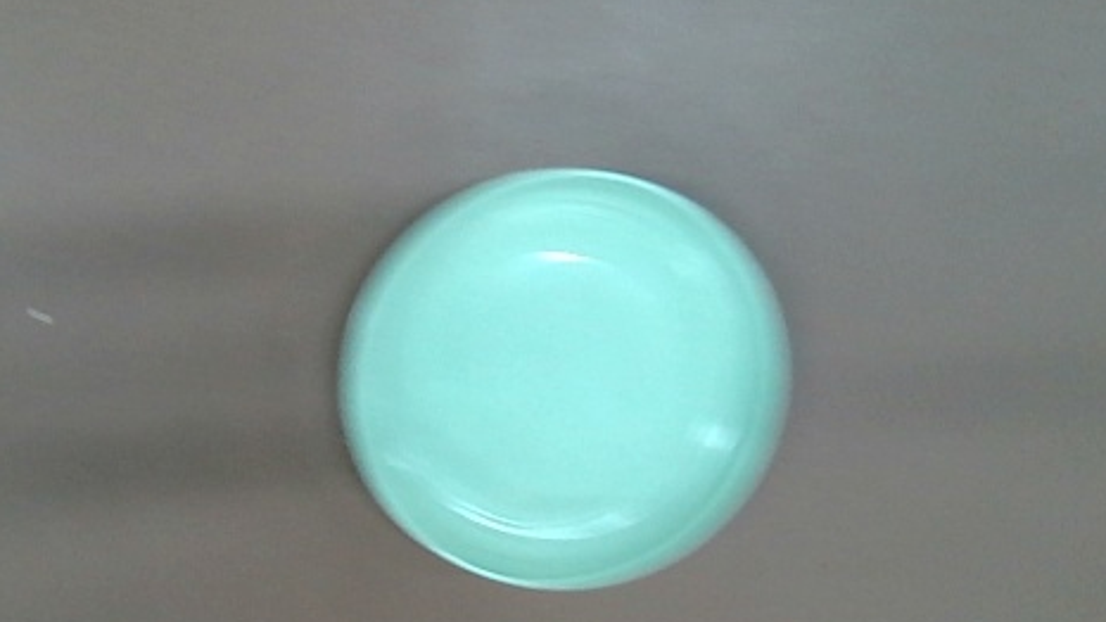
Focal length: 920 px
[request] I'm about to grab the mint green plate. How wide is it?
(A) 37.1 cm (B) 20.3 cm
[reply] (B) 20.3 cm
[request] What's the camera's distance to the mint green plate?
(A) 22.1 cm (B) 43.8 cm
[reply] (B) 43.8 cm
